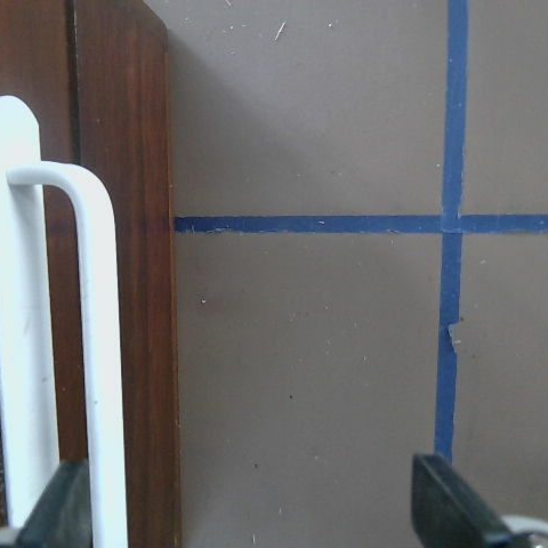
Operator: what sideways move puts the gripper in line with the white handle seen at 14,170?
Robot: 2.8 inches left.
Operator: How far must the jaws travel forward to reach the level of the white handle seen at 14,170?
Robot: 0.5 inches along the approach axis.
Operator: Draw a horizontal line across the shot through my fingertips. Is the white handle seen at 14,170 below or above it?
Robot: In the shot, the white handle seen at 14,170 is above the fingertips.
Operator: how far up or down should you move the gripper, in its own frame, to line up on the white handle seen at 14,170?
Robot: You need 3.5 inches up.
